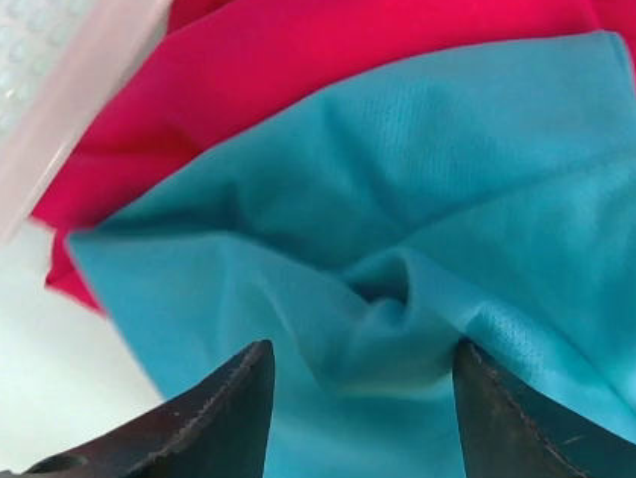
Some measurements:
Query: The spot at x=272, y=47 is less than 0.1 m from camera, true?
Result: No.
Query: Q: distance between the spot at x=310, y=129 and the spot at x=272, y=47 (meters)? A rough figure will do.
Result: 0.04 m.
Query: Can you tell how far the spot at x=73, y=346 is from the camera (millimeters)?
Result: 335 mm.
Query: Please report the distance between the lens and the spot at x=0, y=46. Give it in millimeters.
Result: 305 mm.
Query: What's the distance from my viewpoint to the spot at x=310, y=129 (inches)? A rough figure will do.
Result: 8 in.
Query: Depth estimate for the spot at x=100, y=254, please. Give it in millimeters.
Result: 220 mm.
